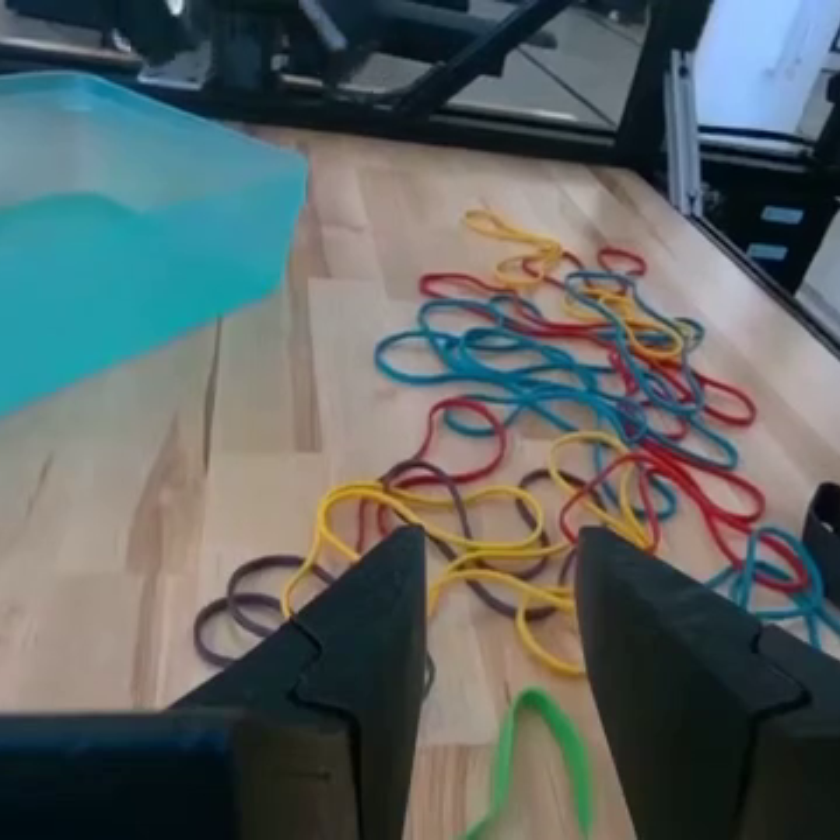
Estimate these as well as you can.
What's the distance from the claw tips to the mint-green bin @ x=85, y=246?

Around 21.3 centimetres, I'd say.

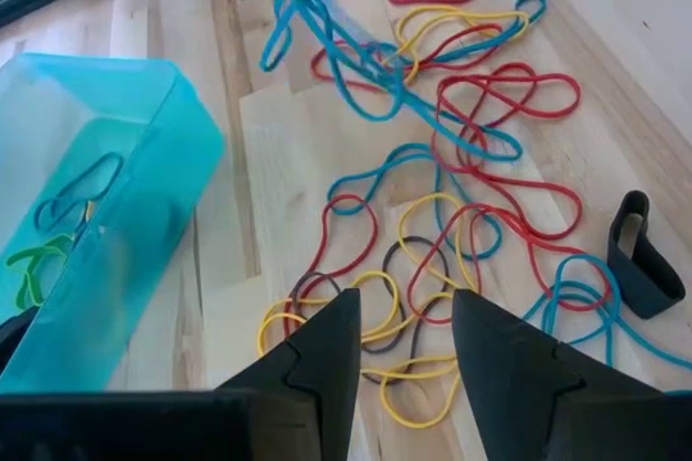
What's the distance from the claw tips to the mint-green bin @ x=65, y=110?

Around 40.3 centimetres, I'd say.

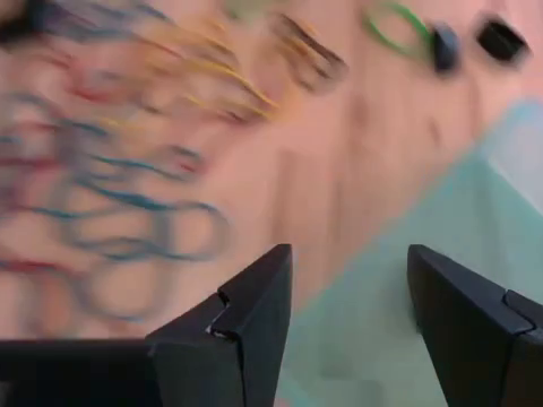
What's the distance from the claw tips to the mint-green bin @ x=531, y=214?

Around 25.2 centimetres, I'd say.

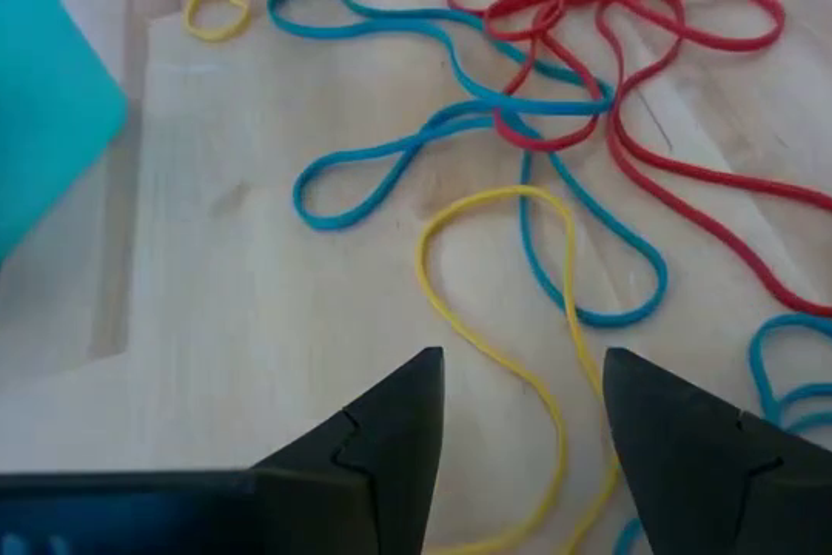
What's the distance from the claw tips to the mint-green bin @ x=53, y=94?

Around 16.8 centimetres, I'd say.

